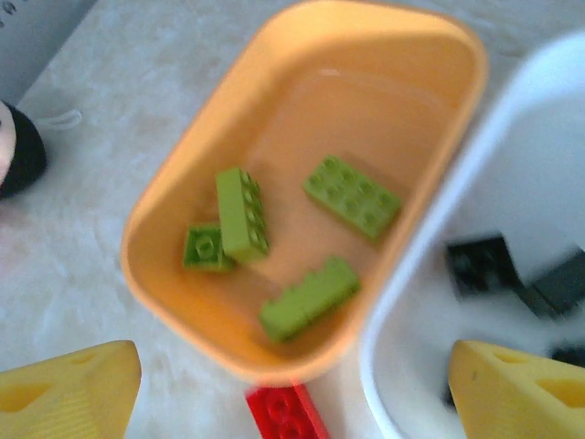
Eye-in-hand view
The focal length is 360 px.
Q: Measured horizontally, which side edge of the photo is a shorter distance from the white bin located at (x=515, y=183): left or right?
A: right
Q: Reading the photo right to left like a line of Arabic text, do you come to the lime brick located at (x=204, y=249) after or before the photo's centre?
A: after
